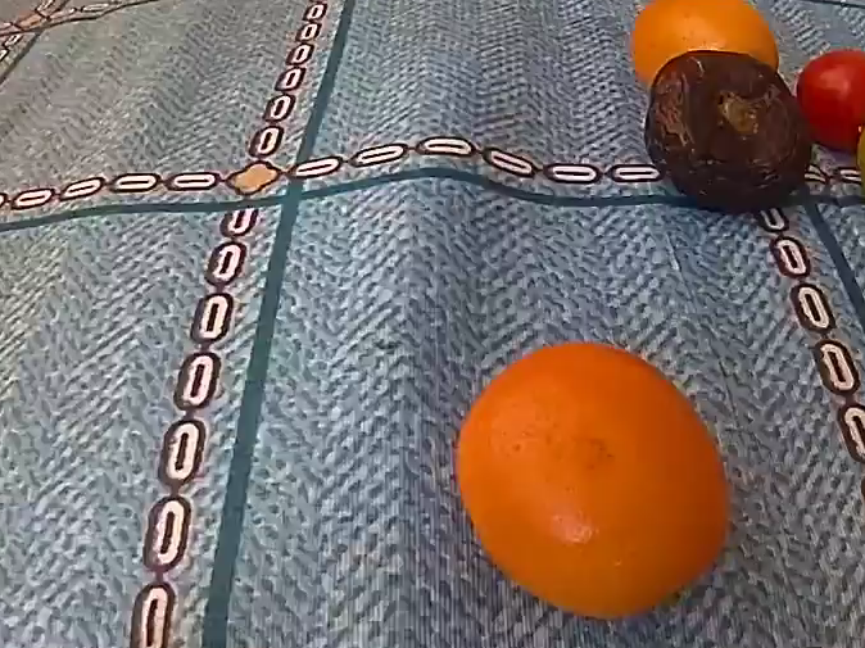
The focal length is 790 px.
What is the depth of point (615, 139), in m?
0.190
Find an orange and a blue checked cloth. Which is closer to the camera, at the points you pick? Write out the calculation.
Orange: at (589, 471), depth ~ 10.2 cm
Blue checked cloth: at (112, 338), depth ~ 15.3 cm
Depths: 10.2 < 15.3
Closer to the camera: orange
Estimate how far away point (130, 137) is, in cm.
19.6
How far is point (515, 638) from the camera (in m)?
0.117
